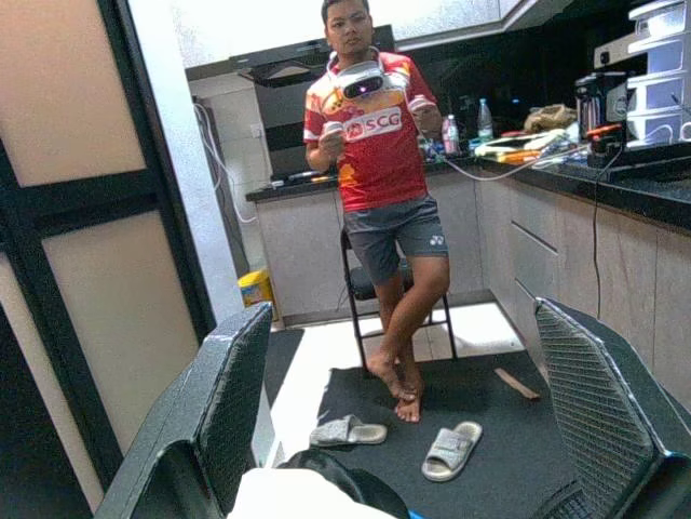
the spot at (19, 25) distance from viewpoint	667mm
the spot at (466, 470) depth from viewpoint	1166mm
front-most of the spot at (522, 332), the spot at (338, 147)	The spot at (338, 147)
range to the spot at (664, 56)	1133mm
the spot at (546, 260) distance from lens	1308mm
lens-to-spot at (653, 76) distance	1165mm
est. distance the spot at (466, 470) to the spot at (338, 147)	988mm
